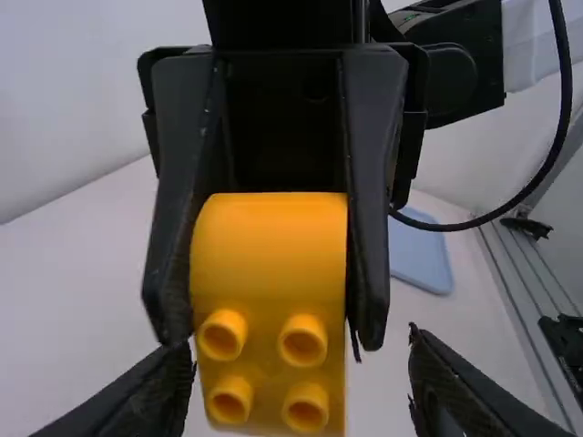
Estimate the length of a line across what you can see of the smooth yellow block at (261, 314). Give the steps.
Real span ≈ 2.9 cm
Edges: (193, 314), (344, 314)
Span in the image = 344 − 193 = 151 px
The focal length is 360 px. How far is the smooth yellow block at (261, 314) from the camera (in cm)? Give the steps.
Depth = focal length × real span / span in the image = 360 × 2.9 / 151 = 6.9 cm
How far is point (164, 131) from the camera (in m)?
0.08
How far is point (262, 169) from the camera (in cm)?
13.1
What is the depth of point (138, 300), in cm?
37.3
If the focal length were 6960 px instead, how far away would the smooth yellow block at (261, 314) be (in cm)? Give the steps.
Depth = focal length × real span / span in the image = 6960 × 2.9 / 151 = 133.7 cm
